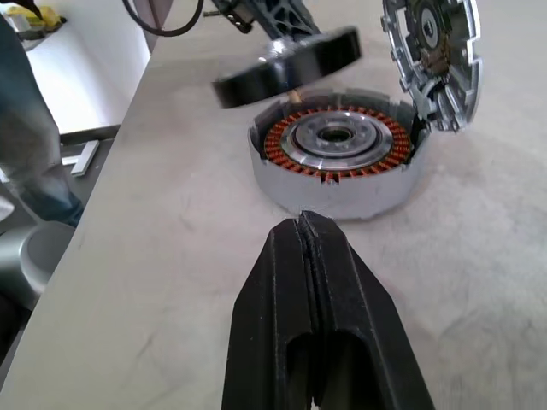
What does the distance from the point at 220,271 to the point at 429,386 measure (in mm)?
93

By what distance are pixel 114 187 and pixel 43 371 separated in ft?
0.382

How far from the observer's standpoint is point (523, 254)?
138 mm

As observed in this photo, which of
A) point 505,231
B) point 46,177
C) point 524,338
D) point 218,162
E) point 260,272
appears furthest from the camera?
point 46,177

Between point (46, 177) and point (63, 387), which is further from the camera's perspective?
point (46, 177)

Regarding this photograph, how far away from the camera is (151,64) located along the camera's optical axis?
1.270ft

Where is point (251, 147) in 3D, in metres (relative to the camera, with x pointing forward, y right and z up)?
(0.171, -0.011, 0.028)

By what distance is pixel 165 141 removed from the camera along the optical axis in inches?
10.01

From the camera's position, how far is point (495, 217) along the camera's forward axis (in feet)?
0.506

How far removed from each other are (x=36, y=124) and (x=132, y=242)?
0.998 m

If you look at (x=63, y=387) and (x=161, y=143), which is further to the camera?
(x=161, y=143)

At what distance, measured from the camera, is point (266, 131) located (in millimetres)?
198

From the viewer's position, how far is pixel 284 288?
6.4 centimetres

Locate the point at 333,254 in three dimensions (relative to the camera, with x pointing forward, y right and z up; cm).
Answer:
(7.2, 1.3, -1.1)

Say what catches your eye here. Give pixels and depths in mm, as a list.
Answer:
- rotor (286,63): 151 mm
- motor housing (337,149): 173 mm

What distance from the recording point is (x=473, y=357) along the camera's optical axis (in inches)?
4.43

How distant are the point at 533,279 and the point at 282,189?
0.109 meters

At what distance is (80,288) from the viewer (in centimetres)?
16.1
